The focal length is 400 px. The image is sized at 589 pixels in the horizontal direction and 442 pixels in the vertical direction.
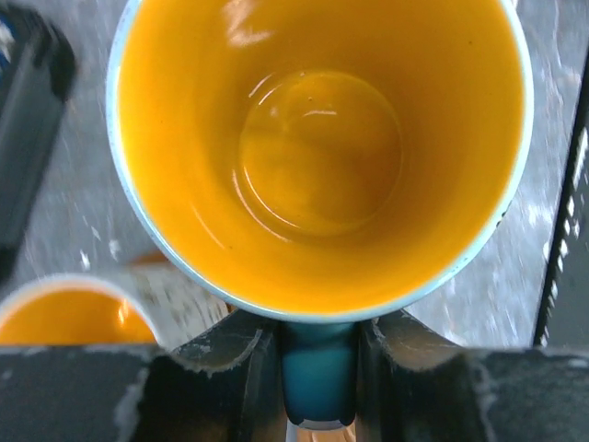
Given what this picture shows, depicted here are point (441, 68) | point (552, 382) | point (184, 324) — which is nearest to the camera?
point (552, 382)

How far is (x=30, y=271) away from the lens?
1.050 feet

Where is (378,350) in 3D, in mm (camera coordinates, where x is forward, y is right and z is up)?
(71, 15, -24)

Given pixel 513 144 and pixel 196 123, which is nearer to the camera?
pixel 513 144

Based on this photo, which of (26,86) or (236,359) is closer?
(236,359)

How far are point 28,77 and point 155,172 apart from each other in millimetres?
254

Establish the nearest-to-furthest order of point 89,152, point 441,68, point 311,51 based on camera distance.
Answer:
point 441,68
point 311,51
point 89,152

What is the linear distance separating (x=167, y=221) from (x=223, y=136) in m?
0.045

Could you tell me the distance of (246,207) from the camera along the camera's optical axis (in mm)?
128

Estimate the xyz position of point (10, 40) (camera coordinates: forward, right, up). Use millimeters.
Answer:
(275, -186, 119)

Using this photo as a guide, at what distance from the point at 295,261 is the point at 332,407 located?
4.0 cm

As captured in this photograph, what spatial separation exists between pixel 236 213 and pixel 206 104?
1.24 inches

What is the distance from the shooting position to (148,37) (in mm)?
86

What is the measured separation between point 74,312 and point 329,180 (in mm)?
177

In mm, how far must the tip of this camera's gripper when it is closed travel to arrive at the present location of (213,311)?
133

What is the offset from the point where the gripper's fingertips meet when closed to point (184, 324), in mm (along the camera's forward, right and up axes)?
(56, -65, -33)

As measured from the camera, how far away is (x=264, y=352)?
7.6cm

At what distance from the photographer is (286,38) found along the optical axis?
114 millimetres

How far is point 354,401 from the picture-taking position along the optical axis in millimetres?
107

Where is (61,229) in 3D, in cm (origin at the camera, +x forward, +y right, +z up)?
(32.1, -18.0, -0.7)

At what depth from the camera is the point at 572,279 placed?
291 millimetres

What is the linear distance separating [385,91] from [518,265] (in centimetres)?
23.8

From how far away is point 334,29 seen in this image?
0.362 ft

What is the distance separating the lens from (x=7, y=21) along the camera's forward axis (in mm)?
275

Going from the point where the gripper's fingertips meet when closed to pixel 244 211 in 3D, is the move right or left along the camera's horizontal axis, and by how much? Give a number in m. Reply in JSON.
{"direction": "left", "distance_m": 0.025}

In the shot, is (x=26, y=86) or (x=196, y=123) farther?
(x=26, y=86)

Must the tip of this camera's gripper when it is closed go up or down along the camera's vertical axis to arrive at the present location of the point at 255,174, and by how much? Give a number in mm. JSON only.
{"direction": "up", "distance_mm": 34}
